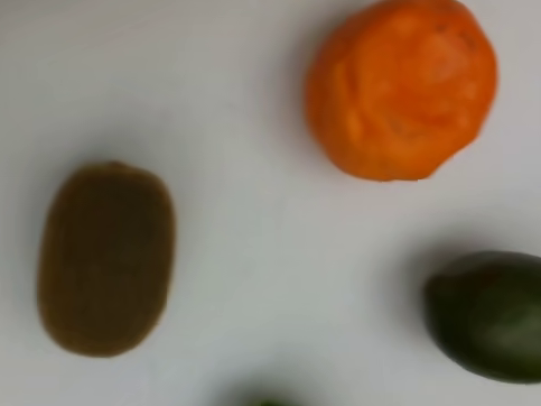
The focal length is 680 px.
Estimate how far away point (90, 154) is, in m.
0.271
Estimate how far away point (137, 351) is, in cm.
28.8
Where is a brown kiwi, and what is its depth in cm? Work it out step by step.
Position in the image: (109, 236)
Opposite edges: (42, 251), (172, 268)
Size in the image = sqrt((172 - 42)^2 + (268 - 251)^2) = 131 px
Physical size: about 4.6 cm
Depth = focal length * physical size / size in the image = 680 * 4.6 / 131 = 23.9 cm
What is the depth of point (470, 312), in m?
0.269
